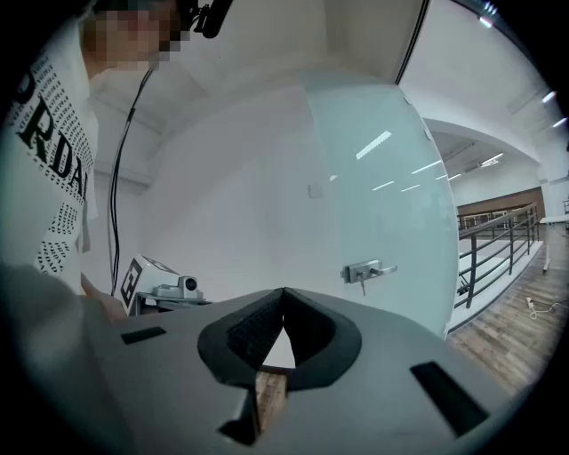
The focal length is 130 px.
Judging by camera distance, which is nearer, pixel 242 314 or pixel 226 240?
pixel 242 314

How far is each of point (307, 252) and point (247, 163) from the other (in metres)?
0.793

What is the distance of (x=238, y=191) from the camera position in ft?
3.157

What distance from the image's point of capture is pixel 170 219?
110.8 cm

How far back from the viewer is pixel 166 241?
1112mm

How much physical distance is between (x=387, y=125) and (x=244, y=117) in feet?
3.643

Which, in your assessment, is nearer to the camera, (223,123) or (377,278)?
(377,278)

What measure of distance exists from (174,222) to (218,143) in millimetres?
855

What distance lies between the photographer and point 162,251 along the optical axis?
1.123 metres

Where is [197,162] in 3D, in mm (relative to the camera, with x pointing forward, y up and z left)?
(1055, 584, 812)

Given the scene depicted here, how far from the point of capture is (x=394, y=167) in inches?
23.10

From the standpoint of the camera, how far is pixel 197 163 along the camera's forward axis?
3.461 ft

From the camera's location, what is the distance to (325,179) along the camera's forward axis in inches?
33.46

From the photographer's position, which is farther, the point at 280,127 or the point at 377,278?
the point at 280,127

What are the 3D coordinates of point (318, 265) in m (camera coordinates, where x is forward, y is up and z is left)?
(0.855, -0.268, -0.223)

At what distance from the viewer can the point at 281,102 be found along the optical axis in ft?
3.025

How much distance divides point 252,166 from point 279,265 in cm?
74.8

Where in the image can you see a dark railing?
[498, 249]
